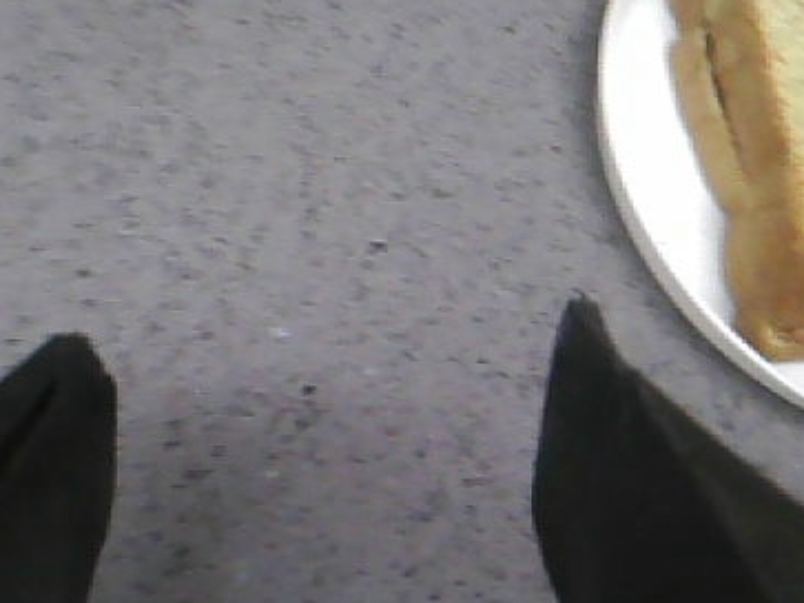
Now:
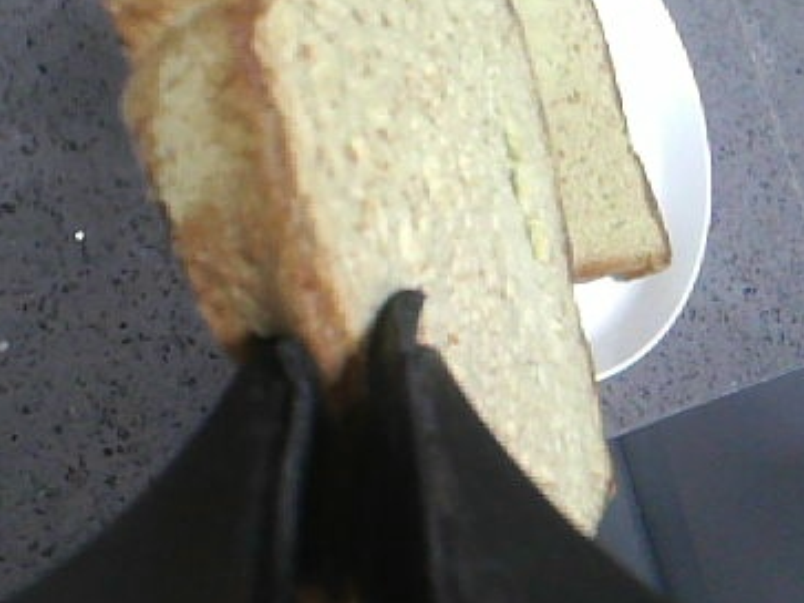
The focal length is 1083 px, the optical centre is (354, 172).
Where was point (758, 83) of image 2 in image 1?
out of view
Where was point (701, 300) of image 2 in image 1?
out of view
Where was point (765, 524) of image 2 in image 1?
out of view
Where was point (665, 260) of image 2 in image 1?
out of view
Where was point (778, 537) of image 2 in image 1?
out of view
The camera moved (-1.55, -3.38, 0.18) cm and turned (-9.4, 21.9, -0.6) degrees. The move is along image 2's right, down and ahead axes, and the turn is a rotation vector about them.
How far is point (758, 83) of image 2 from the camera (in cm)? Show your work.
Match in image 1: out of view, so can't triangulate
Estimated depth ~ 44.6 cm
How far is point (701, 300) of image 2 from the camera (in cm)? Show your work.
Match in image 1: out of view, so can't triangulate
Estimated depth ~ 38.6 cm
